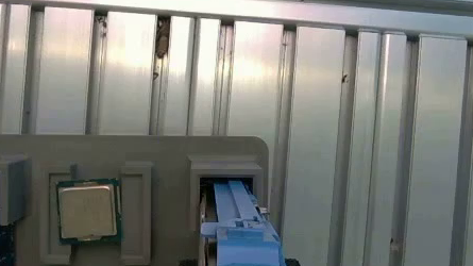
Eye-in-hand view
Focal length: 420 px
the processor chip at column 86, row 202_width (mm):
34
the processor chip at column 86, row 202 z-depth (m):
0.244
